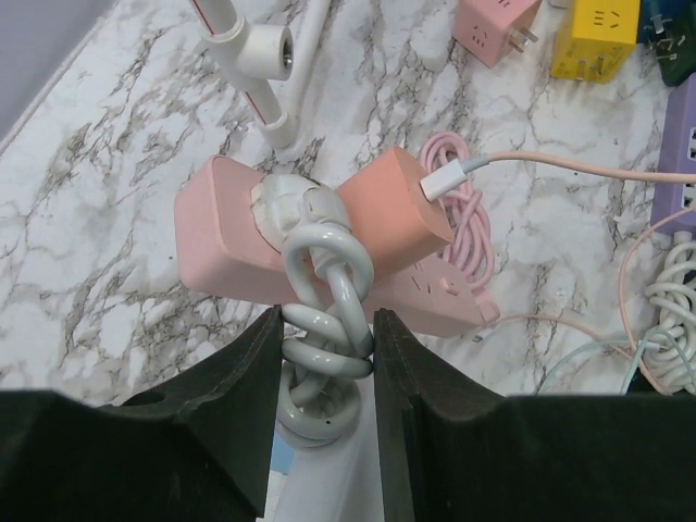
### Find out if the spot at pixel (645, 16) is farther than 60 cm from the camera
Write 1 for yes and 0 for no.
0

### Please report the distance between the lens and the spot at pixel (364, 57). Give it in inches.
18.8 in

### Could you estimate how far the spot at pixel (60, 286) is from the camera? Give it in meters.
0.452 m

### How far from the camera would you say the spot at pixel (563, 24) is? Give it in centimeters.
43.2 cm

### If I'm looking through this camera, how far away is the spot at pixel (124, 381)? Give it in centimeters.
42.5 cm

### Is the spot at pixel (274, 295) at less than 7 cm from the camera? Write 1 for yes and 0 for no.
0

